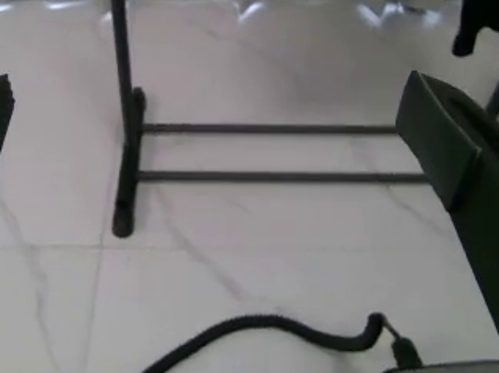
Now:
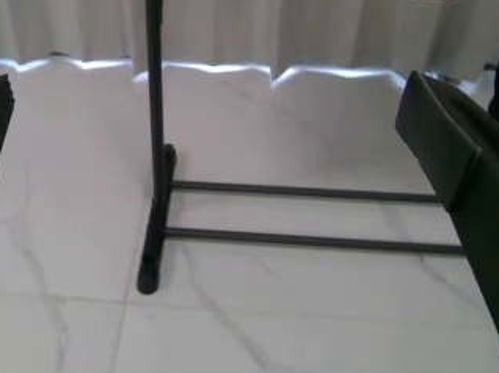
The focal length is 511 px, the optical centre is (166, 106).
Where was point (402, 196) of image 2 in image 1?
[370, 129]
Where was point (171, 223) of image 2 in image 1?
[144, 166]
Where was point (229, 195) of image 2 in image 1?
[201, 135]
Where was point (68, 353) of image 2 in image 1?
[47, 301]
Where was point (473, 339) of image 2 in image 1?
[435, 260]
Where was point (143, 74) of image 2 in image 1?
[108, 16]
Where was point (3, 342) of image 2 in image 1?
out of view
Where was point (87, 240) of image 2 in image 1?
[59, 189]
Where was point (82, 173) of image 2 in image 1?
[51, 121]
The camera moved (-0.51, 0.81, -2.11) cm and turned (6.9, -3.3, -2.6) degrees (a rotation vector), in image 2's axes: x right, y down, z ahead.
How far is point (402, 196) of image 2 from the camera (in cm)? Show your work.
In image 1: (370, 129)
Lens distortion: small
With the camera's turn undone = (370, 129) rotated by (-6.9, 3.3, 2.6) degrees = (405, 203)
Shift in y = 203 − 196 = 7 px, too small to triangulate
Depth ≈ 113.0 cm
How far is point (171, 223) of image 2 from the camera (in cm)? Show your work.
In image 1: (144, 166)
Lens distortion: small
With the camera's turn undone = (144, 166) rotated by (-6.9, 3.3, 2.6) degrees = (169, 229)
Shift in y = 229 − 223 = 6 px, too small to triangulate
Depth ≈ 109.4 cm
